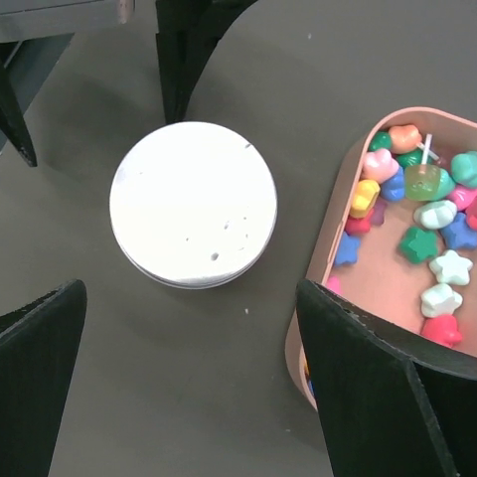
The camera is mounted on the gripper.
required jaw opening for the round silver lid at (194, 194) (centimeters) = 8.1
the oval pink tray at (384, 283) distance from the round silver lid at (194, 194) (centimeters) = 14.5
the oval pink tray at (384, 283) vs the round silver lid at (194, 194) nearer = round silver lid
